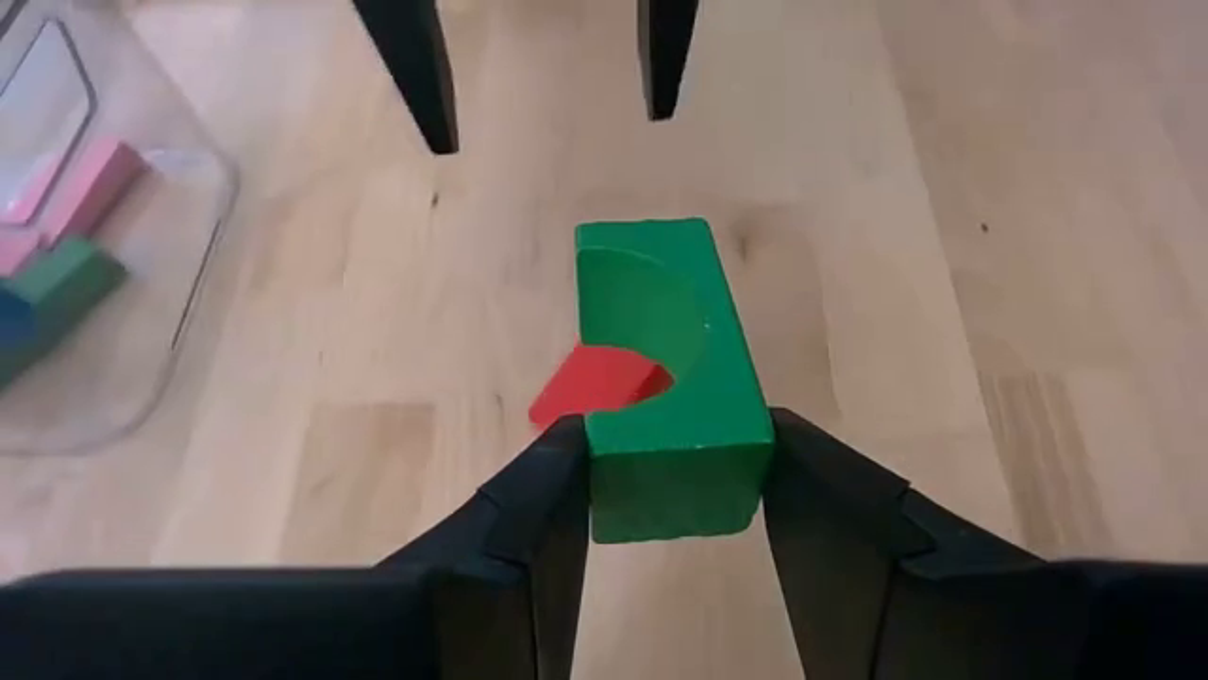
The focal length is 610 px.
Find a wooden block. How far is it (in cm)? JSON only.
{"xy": [106, 169], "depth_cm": 27.3}
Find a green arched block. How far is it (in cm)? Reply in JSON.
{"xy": [682, 446], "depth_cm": 9.4}
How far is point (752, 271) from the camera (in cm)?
23.1
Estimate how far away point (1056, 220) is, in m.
0.226
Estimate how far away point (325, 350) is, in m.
0.237
